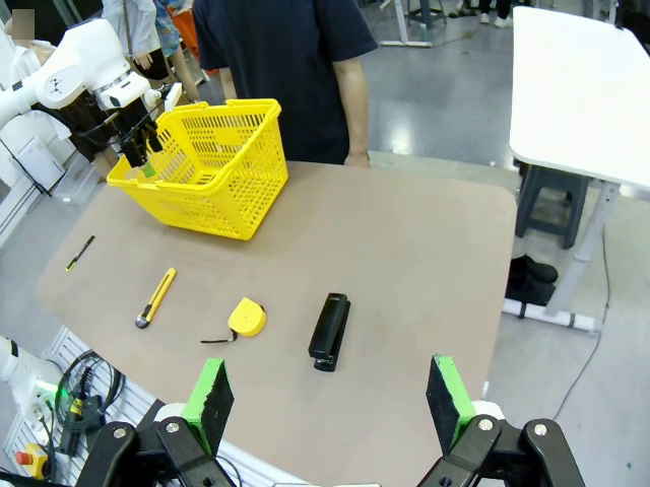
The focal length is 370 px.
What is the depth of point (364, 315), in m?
0.578
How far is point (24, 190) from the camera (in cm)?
321.1
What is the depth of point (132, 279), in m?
0.767
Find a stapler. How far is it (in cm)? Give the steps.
Location: (330, 332)
Edges: (319, 370), (338, 293)
Size in pixels = sqrt((338 - 319)^2 + (370 - 293)^2) = 79 px
Real size ≈ 12.1 cm
Distance from the camera = focal length * real size / size in pixels = 370 * 12.1 / 79 = 56.7 cm
